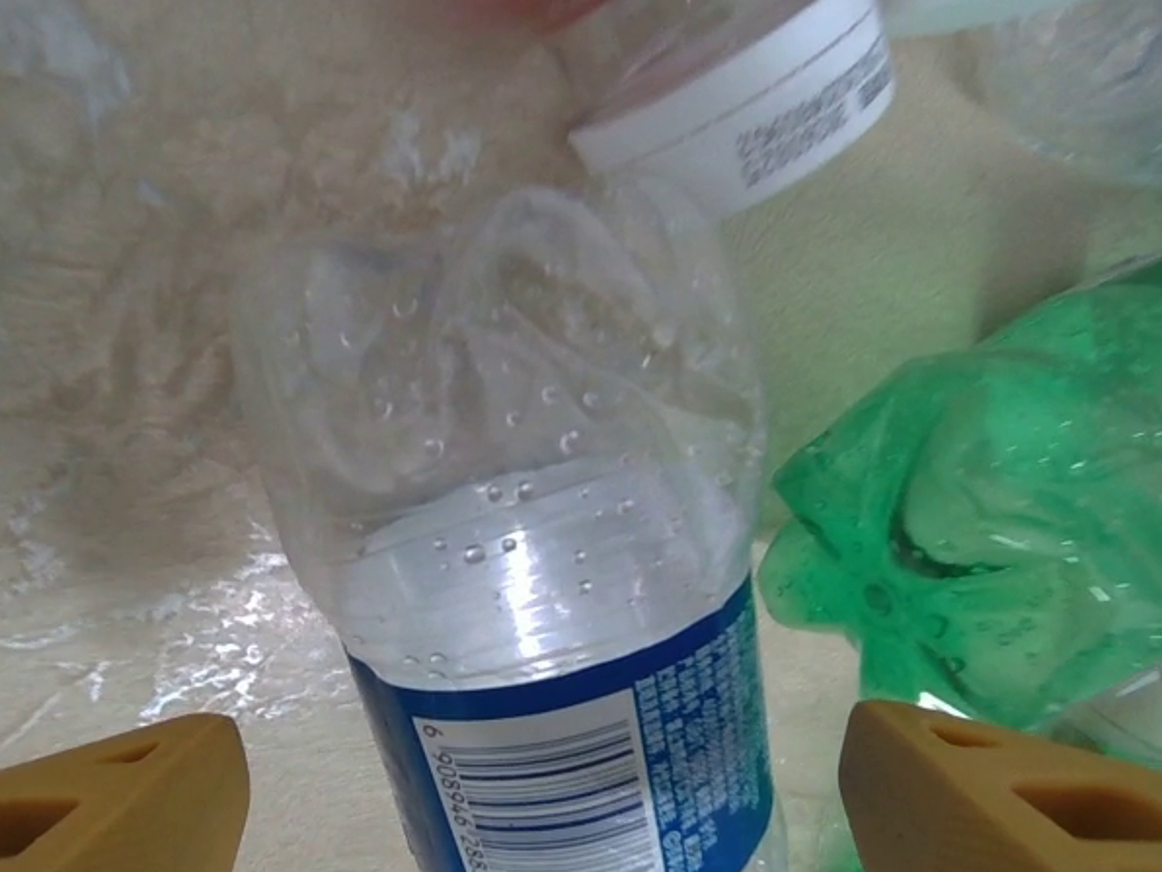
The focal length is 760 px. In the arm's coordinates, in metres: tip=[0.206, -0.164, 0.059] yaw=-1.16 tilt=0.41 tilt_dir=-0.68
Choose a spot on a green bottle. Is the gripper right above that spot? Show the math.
Green bottle: at (987, 527)
Going straight down, the gripper lands at: (536, 740)
Gap right in the image ~ 0.060 m
Gap up in the image ~ 0.023 m
Image right, in the arm's axes = (cos(yaw), sin(yaw)) = (cos(-1.16), sin(-1.16)) = (0.399, -0.917)
Image up, in the arm's axes = (-sin(yaw), cos(yaw)) = (0.917, 0.399)
Move = gap right * image right + gap up * image up = 0.060 * (0.399, -0.917) + 0.023 * (0.917, 0.399) = (0.045, -0.046) m
Goal = tip + move = (0.206, -0.164) + (0.045, -0.046) = (0.251, -0.210) m
Length of the move = sqrt(0.045**2 + (-0.046)**2) = 0.064 m
Lined up (within 0.02 m)? 0.064 >= 0.02, so no
